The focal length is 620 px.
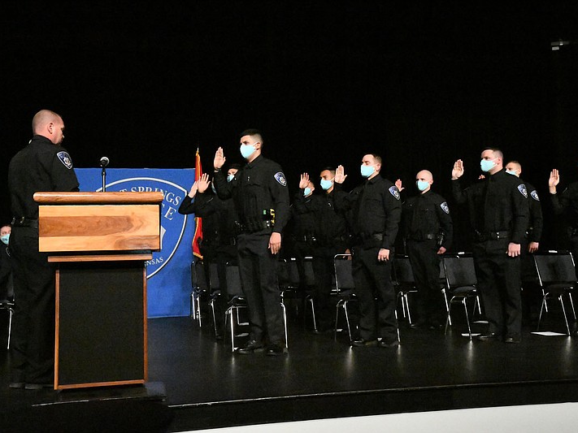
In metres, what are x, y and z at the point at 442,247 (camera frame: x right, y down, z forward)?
(1.83, 0.37, 7.32)

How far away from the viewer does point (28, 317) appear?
3843 millimetres

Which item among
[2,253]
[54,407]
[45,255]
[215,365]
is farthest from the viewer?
[2,253]

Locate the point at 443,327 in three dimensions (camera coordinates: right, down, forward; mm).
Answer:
(1746, 1259, 6941)

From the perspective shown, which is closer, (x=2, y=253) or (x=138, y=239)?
(x=138, y=239)

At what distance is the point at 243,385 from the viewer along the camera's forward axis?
12.9ft

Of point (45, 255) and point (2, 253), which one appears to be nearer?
point (45, 255)

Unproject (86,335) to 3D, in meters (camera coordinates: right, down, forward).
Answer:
(-0.98, 0.58, 3.01)

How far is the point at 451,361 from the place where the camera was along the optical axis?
15.5 ft

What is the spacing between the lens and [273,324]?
521 cm

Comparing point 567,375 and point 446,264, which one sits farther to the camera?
point 446,264

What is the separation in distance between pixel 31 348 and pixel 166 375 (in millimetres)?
944

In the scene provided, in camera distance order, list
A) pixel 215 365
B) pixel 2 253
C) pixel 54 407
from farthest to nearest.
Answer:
pixel 2 253
pixel 215 365
pixel 54 407

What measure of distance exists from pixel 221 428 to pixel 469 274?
421 cm

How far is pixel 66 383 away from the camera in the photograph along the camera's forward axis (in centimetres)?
296

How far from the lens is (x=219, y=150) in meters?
5.34

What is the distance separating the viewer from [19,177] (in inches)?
153

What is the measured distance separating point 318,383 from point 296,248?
406cm

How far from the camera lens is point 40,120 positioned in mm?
3984

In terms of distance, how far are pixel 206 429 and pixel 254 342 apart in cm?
192

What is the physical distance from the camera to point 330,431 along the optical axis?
353cm

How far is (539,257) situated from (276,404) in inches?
167

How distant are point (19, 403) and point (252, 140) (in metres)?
2.82
